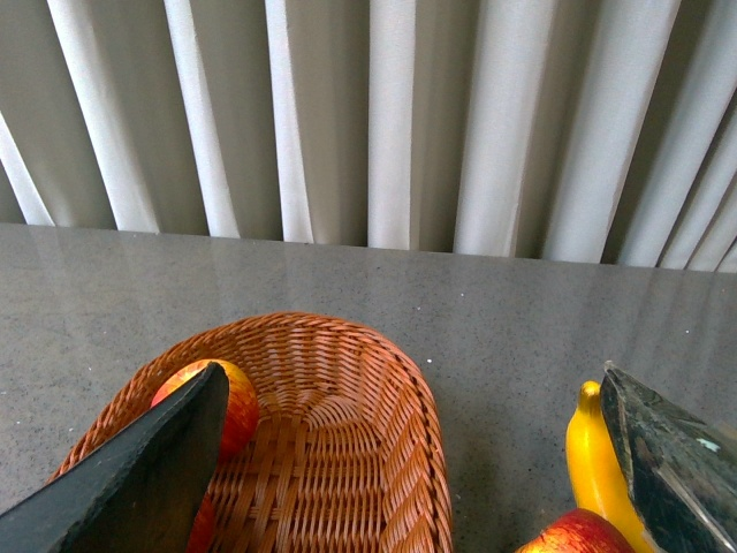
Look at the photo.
Find how much the banana is above or below the end effector axis, per the wrist camera. A rough figure will do. Use a full sentence.
=> Measured in the wrist cam image, the banana's vertical distance from the end effector's aim line is 8 inches down.
Find how much the apple near <242, 415> is above or below the end effector axis, per the wrist camera. A rough figure will do. Use a full sentence.
=> Measured in the wrist cam image, the apple near <242, 415>'s vertical distance from the end effector's aim line is 7 inches down.
Find how much the wicker basket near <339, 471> is above or below the end effector axis, per the wrist camera. A rough figure will do. Use a full sentence.
=> Measured in the wrist cam image, the wicker basket's vertical distance from the end effector's aim line is 9 inches down.
How far forward, along the gripper's axis, is the apple near <242, 415> from the tips of the jaws? A rough figure will do. Use a full sentence.
=> The forward offset of the apple near <242, 415> from the gripper's fingertips along the gripper's axis is 6 inches.
Does the banana appear on the right-hand side relative to the gripper? (Y/N)
=> Y
How far must you still advance to be level with the banana? A rough figure will do. Use a full sentence.
=> Measured along the approach axis, the fingertips are short of the banana by 5 inches.
